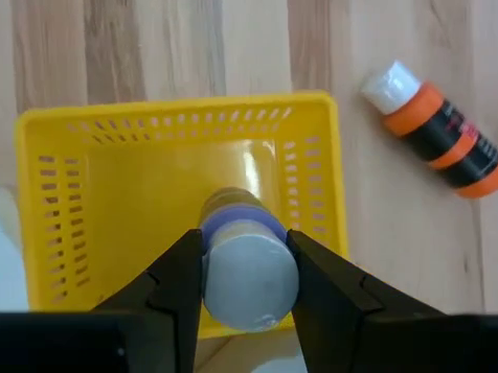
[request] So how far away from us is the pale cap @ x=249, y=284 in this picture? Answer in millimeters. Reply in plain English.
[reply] The camera sees the pale cap @ x=249, y=284 at a depth of 89 millimeters.
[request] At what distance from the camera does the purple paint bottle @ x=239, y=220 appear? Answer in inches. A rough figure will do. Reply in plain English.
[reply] Seen from the camera, the purple paint bottle @ x=239, y=220 lies at a depth of 4 inches.
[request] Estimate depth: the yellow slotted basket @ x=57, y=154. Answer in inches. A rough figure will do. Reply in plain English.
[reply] The distance from the camera to the yellow slotted basket @ x=57, y=154 is 7 inches.
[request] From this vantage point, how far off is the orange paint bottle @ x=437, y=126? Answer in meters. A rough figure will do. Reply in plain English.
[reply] From where the picture was taken, the orange paint bottle @ x=437, y=126 is about 0.20 meters away.
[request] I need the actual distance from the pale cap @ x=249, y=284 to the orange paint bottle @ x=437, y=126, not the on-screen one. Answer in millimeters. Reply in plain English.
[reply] The orange paint bottle @ x=437, y=126 lies at a distance from the pale cap @ x=249, y=284 of about 177 millimeters.
